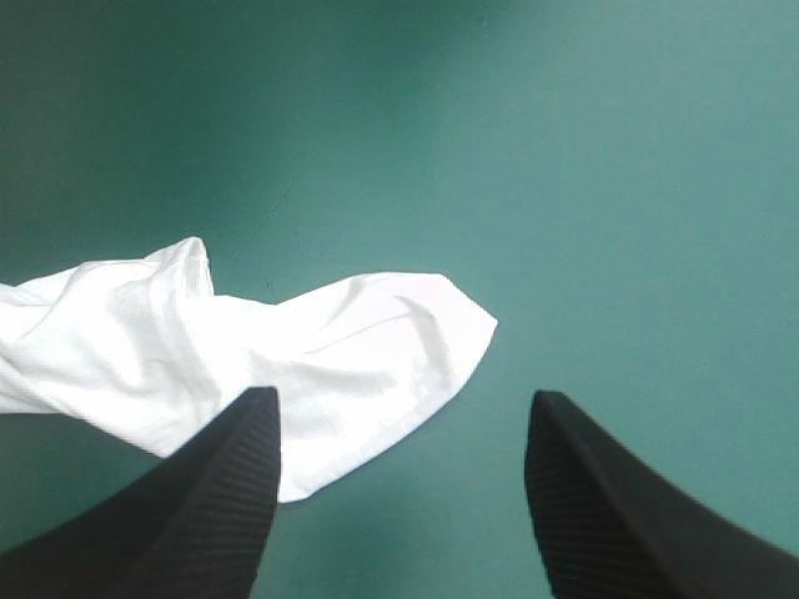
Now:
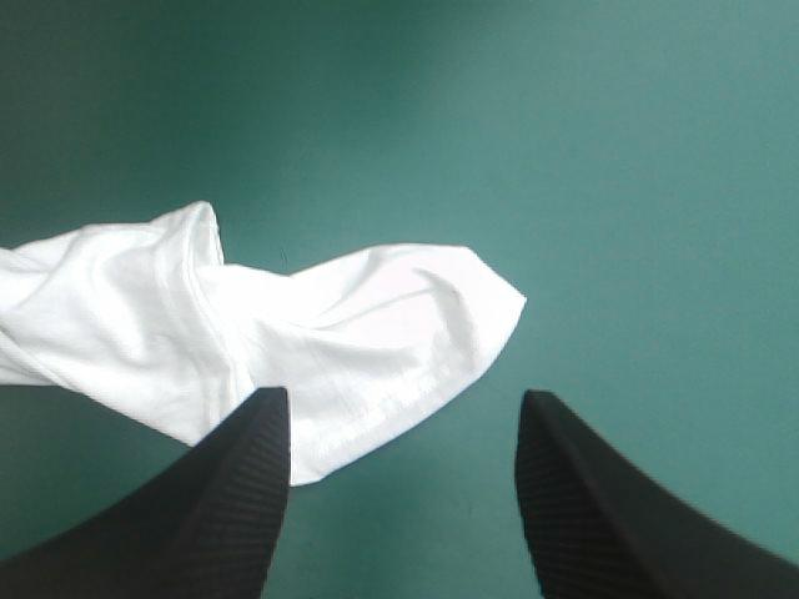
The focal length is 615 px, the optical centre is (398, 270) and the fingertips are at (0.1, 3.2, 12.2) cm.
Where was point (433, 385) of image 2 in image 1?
[413, 404]
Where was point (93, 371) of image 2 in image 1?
[92, 397]
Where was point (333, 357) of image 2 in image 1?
[318, 380]
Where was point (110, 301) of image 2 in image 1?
[108, 331]
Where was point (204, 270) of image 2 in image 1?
[195, 300]
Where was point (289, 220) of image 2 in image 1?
[274, 253]
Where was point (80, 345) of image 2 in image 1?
[80, 373]
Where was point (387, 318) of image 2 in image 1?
[368, 342]
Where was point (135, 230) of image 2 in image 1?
[130, 264]
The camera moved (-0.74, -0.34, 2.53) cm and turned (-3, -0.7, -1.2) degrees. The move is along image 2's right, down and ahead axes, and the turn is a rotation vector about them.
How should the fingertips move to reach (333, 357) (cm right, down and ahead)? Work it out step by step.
Match in image 1: (318, 380)
Lens distortion: small
Corrected for the turn = (318, 380) rotated by (3, 0.7, 1.2) degrees = (324, 345)
Shift in y = 345 - 357 = -12 px
Pixels from centre = 345 - 270 = 75 px
Depth = (focal length · move down - pixels from centre · move ahead) / shift = (615 · (-0.34) - 75 · 2.53) / (-12) = (-209.1 - 189.75) / (-12) = -398.85 / (-12) = 33.2 cm
Right of the camera = (x - centre x) · depth / focal length = (333 - 398) · 33.2 / 615 = -3.5 cm
Down from the camera = (y - centre y) · depth / focal length = (357 - 270) · 33.2 / 615 = 4.7 cm
From the fingertips = (right, down, depth) - fingertips = (-3.5, 4.7, 33.2) - (0.1, 3.2, 12.2) = (-3.6, 1.5, 21.0) cm
If I closed now, would that point be between the fingertips? no
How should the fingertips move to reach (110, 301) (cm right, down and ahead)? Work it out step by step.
Match in image 1: (108, 331)
Lens distortion: small
Corrected for the turn = (108, 331) rotated by (3, 0.7, 1.2) degrees = (117, 292)
Shift in y = 292 - 301 = -9 px, too small to triangulate
Depth by eye ≈ 32.5 cm
Right of the camera = (x - centre x) · depth / focal length = (110 - 398) · 32.5 / 615 = -15.2 cm
Down from the camera = (y - centre y) · depth / focal length = (301 - 270) · 32.5 / 615 = 1.6 cm
From the fingertips = (right, down, depth) - fingertips = (-15.2, 1.6, 32.5) - (0.1, 3.2, 12.2) = (-15.3, -1.6, 20.3) cm
If I closed now, would that point be between the fingertips? no
